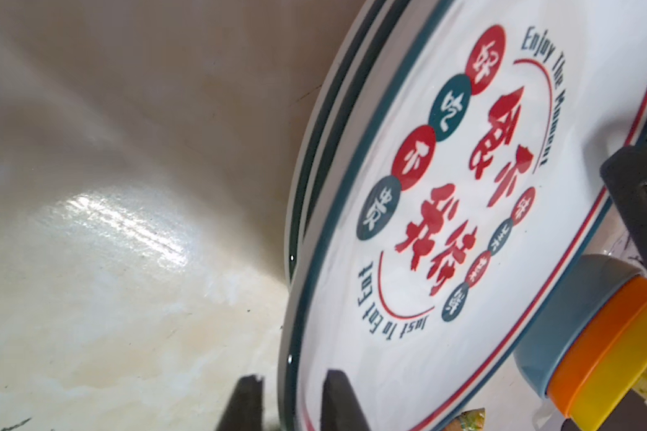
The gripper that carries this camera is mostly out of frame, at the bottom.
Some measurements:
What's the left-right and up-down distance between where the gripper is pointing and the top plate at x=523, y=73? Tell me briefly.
Adjust 7.8 centimetres right and 5.2 centimetres up.
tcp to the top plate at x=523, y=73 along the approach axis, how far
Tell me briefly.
Looks like 6.9 centimetres.
